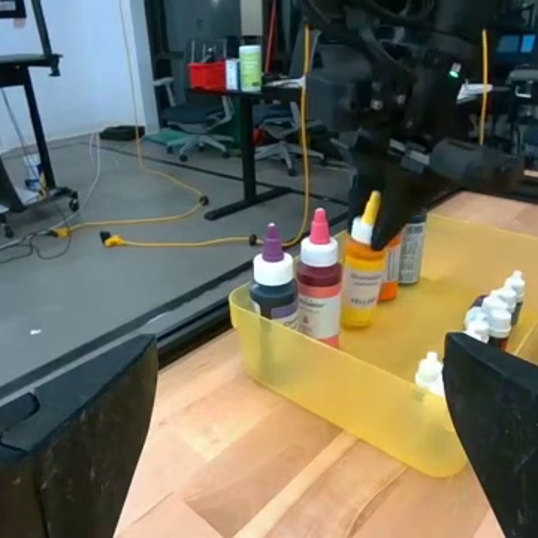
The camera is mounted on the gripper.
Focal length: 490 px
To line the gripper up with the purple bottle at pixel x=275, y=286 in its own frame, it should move 0.1 cm to the right and 6.7 cm down.
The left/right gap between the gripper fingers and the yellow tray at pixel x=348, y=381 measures 4.6 cm to the right.
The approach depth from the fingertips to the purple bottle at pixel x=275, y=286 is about 21.7 cm.
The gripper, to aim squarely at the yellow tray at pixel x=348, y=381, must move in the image down.
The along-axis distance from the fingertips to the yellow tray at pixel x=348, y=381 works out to 16.4 cm.
